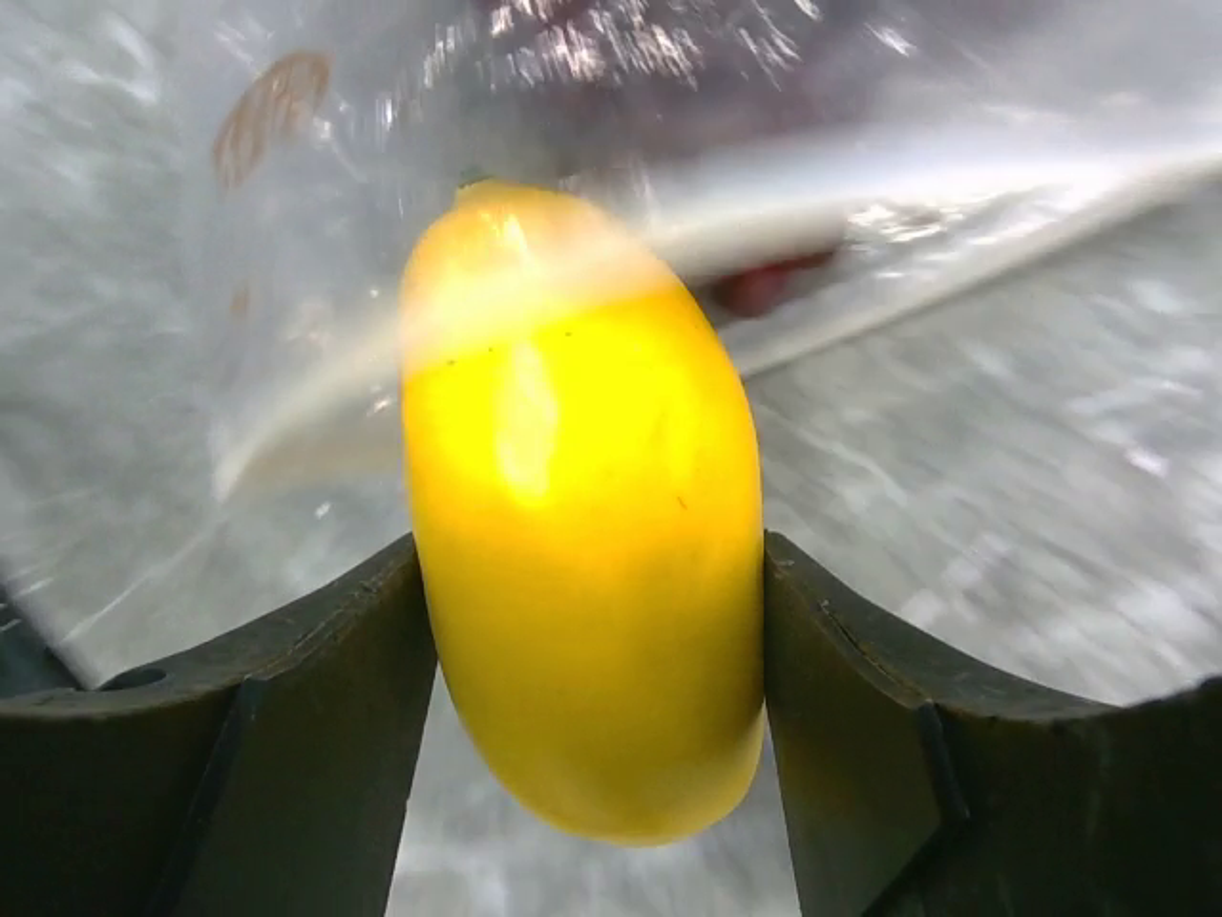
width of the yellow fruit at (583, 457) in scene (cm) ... 5.7
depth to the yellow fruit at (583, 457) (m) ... 0.109
